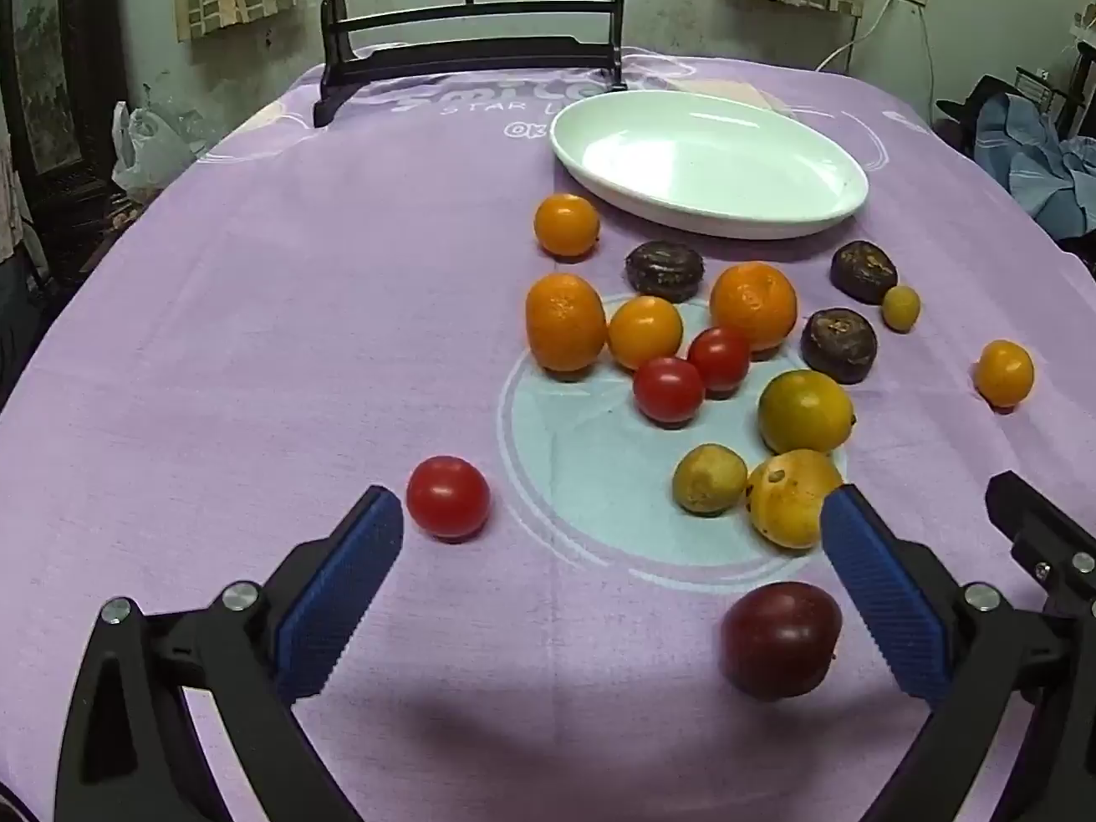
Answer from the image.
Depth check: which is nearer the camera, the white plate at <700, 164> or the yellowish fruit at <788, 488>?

The yellowish fruit

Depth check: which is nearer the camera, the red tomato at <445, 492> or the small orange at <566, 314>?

The red tomato

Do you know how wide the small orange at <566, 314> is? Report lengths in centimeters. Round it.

3 cm

